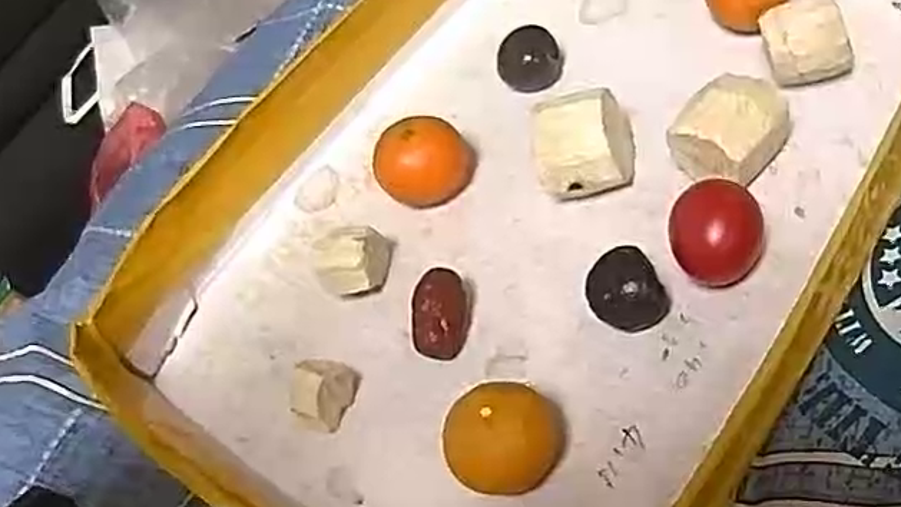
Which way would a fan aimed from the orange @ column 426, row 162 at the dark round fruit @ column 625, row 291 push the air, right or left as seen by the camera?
Right
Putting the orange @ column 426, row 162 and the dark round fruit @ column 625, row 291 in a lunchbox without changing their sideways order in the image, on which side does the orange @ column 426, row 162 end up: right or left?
Left
